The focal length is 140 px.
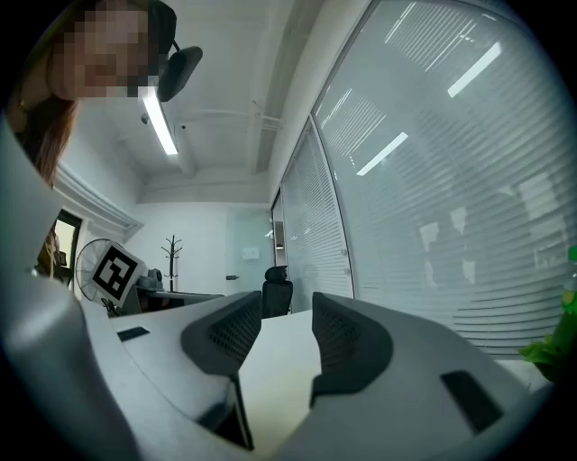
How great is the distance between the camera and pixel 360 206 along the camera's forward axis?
0.584 meters

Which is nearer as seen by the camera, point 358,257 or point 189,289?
point 358,257

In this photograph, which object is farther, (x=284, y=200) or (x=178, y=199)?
(x=178, y=199)

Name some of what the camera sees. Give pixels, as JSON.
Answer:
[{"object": "cream sheet", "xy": [270, 379]}]

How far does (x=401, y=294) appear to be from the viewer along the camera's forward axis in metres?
0.368

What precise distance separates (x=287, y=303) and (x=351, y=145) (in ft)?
3.852

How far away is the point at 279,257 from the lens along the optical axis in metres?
2.335

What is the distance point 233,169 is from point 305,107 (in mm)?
2359

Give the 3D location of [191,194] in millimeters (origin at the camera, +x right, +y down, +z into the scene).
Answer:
(-2001, -642, 2397)

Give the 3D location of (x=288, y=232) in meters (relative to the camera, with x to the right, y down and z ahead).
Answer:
(-0.008, 0.077, 1.612)

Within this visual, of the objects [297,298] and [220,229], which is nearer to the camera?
[297,298]

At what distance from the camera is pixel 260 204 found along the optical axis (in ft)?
8.775

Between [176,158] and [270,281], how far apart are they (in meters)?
2.992

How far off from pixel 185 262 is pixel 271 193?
77.20 inches

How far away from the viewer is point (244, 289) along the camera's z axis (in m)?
2.031

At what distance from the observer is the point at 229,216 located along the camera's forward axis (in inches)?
94.63

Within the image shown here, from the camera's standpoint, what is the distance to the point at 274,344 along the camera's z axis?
1.546 ft

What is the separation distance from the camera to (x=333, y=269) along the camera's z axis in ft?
2.561
